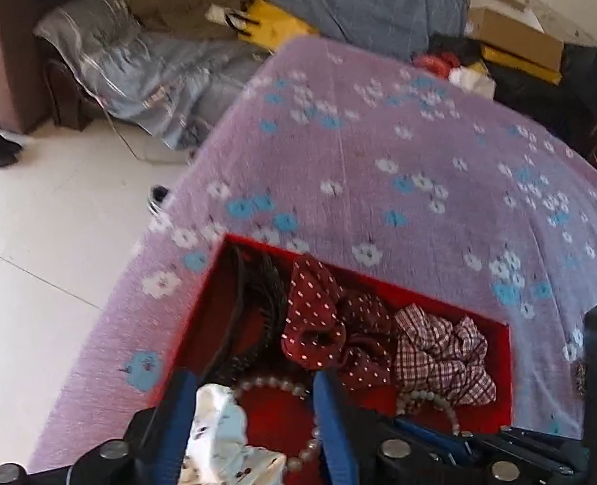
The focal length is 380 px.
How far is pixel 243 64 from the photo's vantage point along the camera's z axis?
118.3 centimetres

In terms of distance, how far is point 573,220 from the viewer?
1.503ft

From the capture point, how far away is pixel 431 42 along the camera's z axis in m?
1.283

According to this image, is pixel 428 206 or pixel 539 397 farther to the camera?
pixel 428 206

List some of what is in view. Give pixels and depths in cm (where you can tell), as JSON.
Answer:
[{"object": "white cherry-print scrunchie", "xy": [229, 474], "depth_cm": 13.5}, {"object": "pearl bracelet", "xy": [308, 425]}, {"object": "red tray", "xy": [506, 361], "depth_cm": 24.6}]

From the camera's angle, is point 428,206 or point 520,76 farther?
point 520,76

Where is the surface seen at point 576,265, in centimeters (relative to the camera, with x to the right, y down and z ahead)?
(37.1, 1.9, 39.5)

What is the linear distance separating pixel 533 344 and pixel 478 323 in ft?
0.330

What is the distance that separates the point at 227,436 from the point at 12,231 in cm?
138.0

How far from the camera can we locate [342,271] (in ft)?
0.835

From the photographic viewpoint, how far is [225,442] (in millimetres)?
145

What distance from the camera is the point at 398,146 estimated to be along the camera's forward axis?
43.2 centimetres

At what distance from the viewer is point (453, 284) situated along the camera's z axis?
1.050 ft

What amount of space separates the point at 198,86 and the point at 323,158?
93.3 centimetres

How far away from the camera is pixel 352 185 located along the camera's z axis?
366 millimetres

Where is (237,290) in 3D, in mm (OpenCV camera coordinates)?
(-37, 29, 223)

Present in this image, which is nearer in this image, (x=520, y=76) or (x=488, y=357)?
(x=488, y=357)

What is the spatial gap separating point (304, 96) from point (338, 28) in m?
1.156
